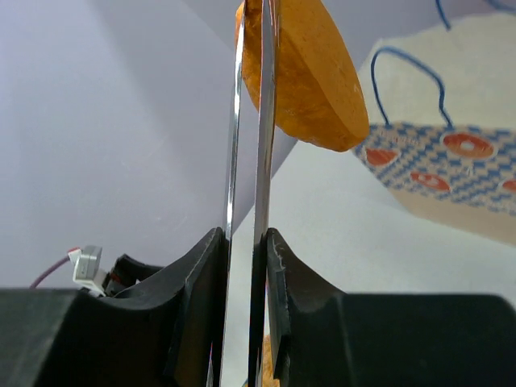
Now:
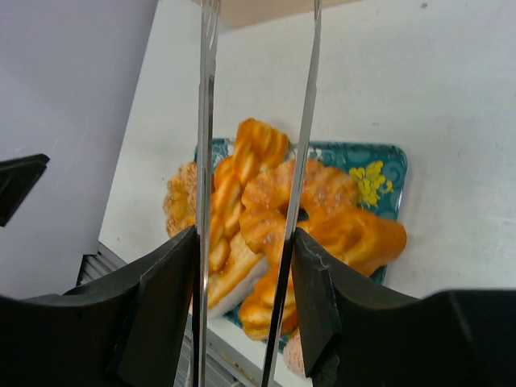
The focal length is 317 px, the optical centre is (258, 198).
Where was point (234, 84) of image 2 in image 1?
[355, 253]
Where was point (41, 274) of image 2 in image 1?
hidden
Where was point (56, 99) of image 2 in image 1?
[200, 185]
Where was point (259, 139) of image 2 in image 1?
hidden
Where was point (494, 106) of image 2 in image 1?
out of view
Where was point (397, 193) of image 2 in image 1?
out of view
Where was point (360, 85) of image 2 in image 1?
hidden
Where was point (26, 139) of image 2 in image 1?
[166, 211]
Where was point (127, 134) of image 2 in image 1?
[241, 228]
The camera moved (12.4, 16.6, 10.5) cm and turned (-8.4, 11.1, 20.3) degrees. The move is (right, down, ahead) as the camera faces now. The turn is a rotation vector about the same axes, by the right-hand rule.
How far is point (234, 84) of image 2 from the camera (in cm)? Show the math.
Same point in image 1: (355, 253)
Lens distortion: small
Corrected for the turn = (355, 253) rotated by (8.4, -11.1, -20.3) degrees = (296, 181)
Parallax in y = 181 - 84 = 97 px
Pixels from centre = 181 - 198 = -17 px
Depth = (focal length * move down - pixels from centre * move ahead) / parallax = (317 * 16.6 - (-17) * 10.5) / 97 = (5262.2 - (-178.5)) / 97 = 5440.7 / 97 = 56.1 cm
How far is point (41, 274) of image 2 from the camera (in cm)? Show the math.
Same point in image 1: hidden, so can't triangulate
Estimated depth: about 79.4 cm
